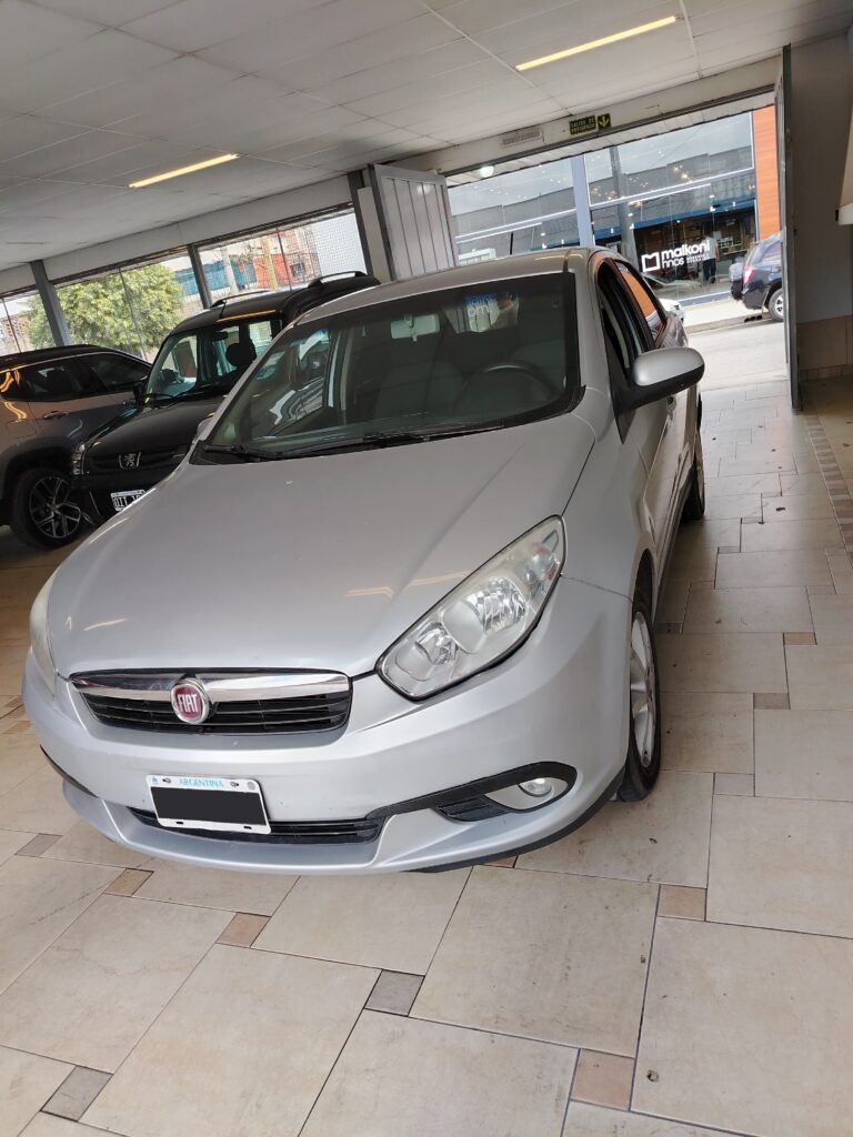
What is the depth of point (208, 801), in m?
1.696
